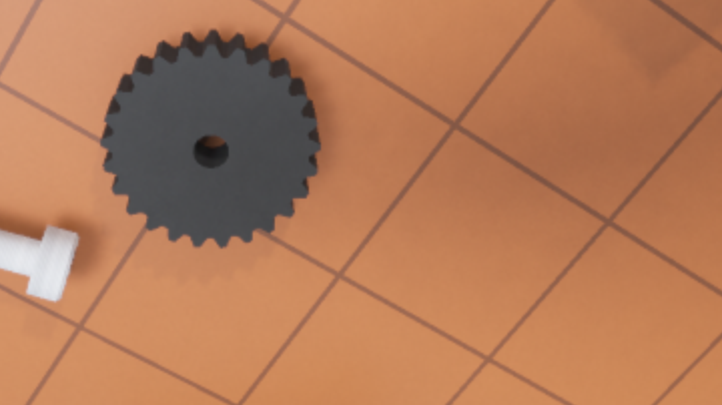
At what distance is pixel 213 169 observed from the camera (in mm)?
193

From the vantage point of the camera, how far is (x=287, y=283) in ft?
0.721

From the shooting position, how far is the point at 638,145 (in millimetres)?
215

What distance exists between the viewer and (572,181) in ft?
0.711

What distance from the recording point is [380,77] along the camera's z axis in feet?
0.659

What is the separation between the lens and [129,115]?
0.186 meters

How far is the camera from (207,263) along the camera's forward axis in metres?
0.215

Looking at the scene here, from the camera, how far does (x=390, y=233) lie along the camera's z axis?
0.712 feet

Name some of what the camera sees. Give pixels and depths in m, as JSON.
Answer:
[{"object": "gear", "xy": [223, 107], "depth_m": 0.188}]
